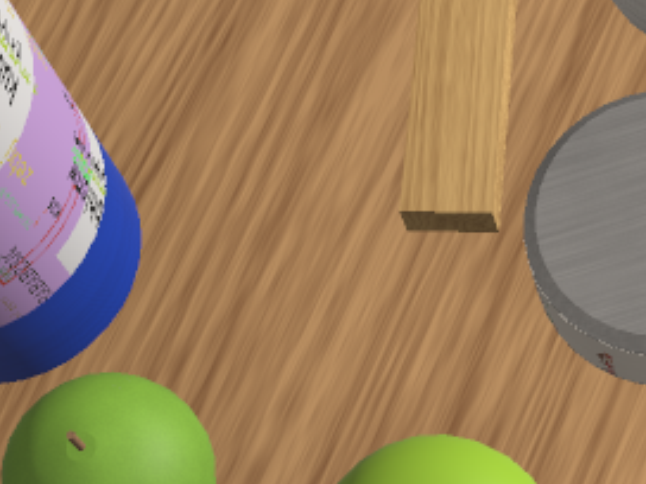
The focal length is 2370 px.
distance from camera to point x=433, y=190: 72.3 cm
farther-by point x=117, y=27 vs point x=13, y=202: 12.6 cm
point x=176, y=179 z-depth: 75.9 cm
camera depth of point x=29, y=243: 67.9 cm
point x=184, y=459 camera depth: 67.2 cm
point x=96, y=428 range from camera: 66.8 cm
